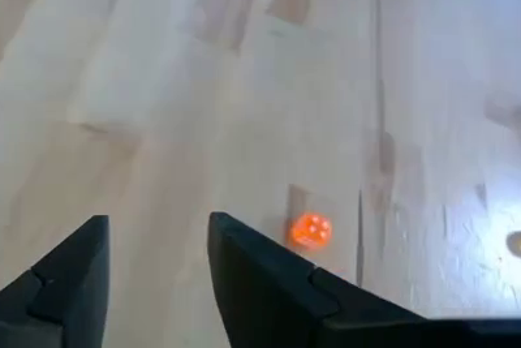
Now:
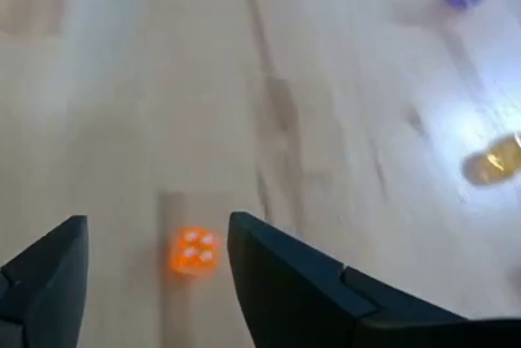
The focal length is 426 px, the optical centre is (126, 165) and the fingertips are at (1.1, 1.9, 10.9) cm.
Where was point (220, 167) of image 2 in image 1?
[335, 180]
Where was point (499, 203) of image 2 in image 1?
out of view
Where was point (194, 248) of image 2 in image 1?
[315, 227]
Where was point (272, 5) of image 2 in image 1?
[394, 76]
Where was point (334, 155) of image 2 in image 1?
[413, 199]
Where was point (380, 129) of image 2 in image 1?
[454, 192]
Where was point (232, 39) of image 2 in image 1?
[359, 94]
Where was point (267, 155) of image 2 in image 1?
[368, 184]
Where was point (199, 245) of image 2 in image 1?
[319, 226]
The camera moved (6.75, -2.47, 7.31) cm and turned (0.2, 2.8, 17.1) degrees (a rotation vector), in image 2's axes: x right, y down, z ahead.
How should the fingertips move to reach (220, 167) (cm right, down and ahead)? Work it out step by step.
Same point in image 1: (335, 180)
Lens distortion: small
With the camera's turn undone = (335, 180) rotated by (-0.2, -2.8, -17.1) degrees = (306, 123)
Shift in x = 306 − 220 = 86 px
Pixels from centre = 306 − 126 = 180 px
Depth = (focal length × move right − pixels from centre × move ahead) ÷ shift = (426 × 6.75 − 180 × 7.31) ÷ 86 = (2875.5 − 1315.8) ÷ 86 = 1559.7 ÷ 86 = 18.1 cm
Right of the camera = (x − centre x) × depth ÷ focal length = (220 − 126) × 18.1 ÷ 426 = 4.0 cm
Down from the camera = (y − centre y) × depth ÷ focal length = (167 − 165) × 18.1 ÷ 426 = 0.1 cm
Offset = (right, down, depth) − fingertips = (4.0, 0.1, 18.1) − (1.1, 1.9, 10.9) = (2.9, -1.8, 7.2) cm
Between the fingers? no
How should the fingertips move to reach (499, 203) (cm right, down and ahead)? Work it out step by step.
Same point in image 1: out of view, so can't triangulate
Depth ≈ 18.4 cm
Right of the camera ≈ 16.4 cm
Down from the camera ≈ 1.7 cm
Offset = (right, down, depth) − fingertips = (16.4, 1.7, 18.4) − (1.1, 1.9, 10.9) = (15.3, -0.2, 7.5) cm
Between the fingers? no
